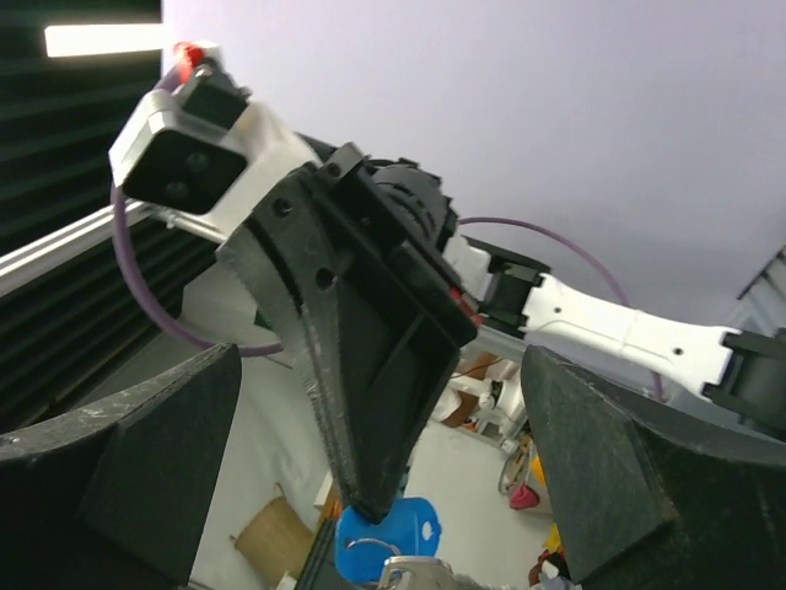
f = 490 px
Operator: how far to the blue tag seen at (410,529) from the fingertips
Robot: 59 mm
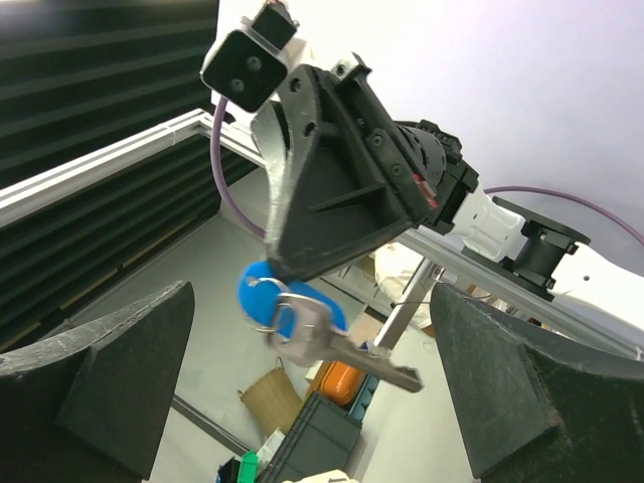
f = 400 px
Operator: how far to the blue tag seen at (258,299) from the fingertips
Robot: 24 mm
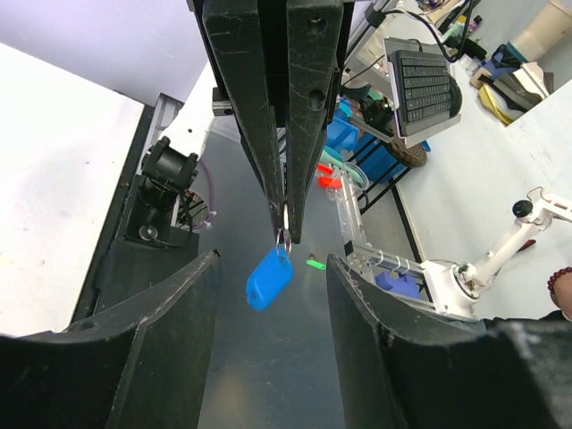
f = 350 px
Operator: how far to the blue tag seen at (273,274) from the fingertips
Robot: 43 mm
